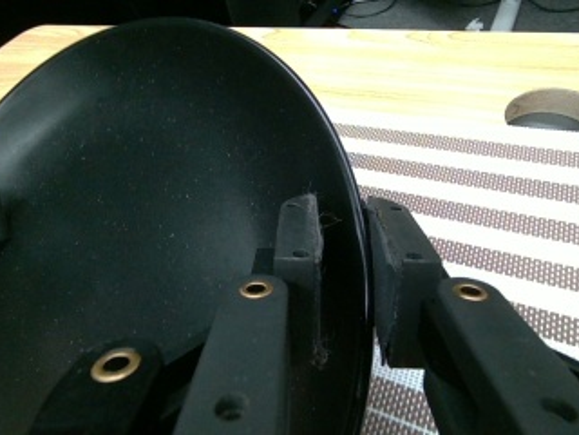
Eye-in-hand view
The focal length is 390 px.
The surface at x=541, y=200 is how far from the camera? 17.6 cm, roughly.
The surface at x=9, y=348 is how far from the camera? 17.0 cm, roughly.
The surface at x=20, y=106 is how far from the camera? 18.0 cm, roughly.
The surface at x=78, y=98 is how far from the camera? 17.7 cm, roughly.
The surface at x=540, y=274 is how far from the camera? 15.5 cm, roughly.
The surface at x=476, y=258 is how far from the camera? 16.6 cm, roughly.
